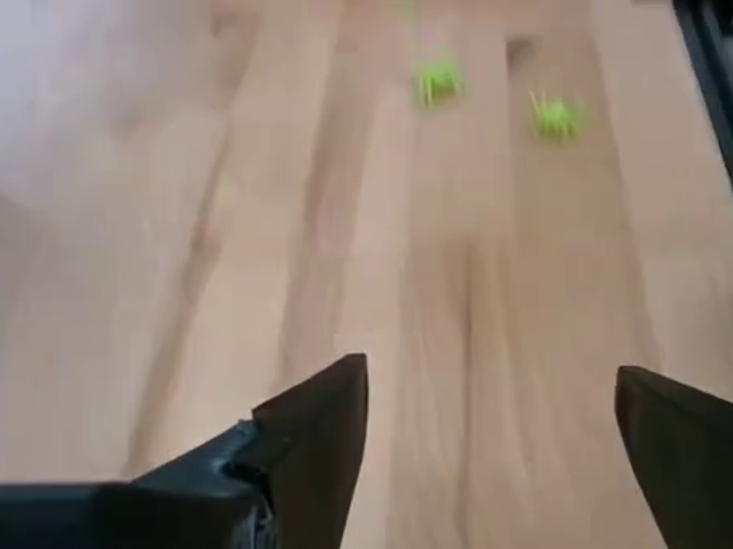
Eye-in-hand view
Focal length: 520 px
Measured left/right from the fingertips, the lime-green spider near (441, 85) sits 1.0 cm left.
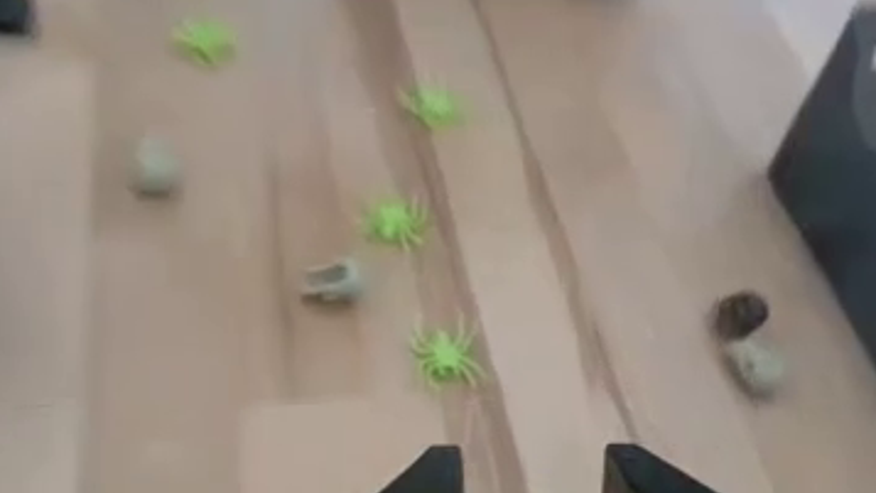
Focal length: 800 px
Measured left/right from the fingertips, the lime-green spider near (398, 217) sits 3.2 cm left.
